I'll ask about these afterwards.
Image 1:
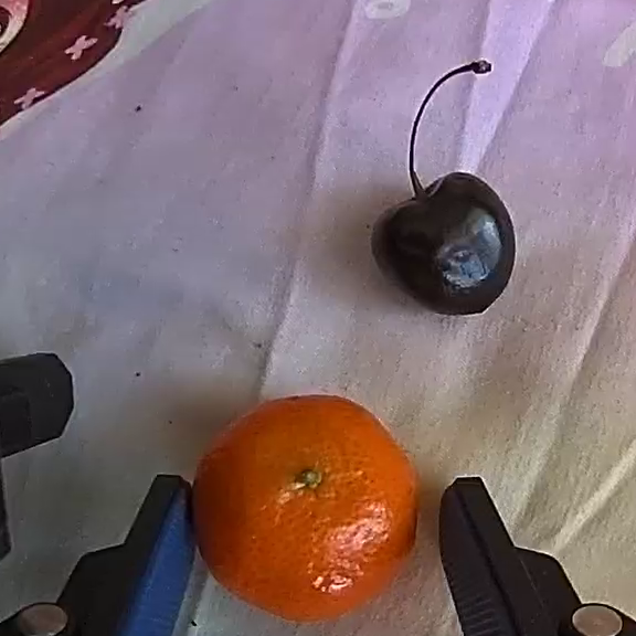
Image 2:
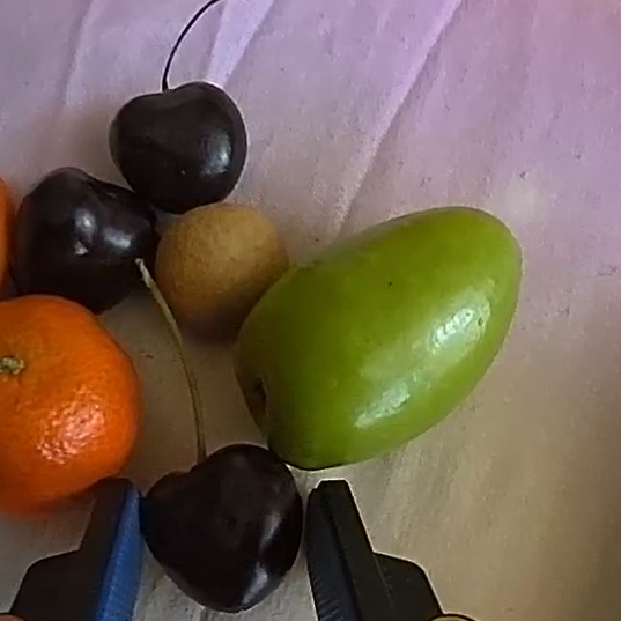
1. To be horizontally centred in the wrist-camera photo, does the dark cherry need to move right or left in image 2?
right
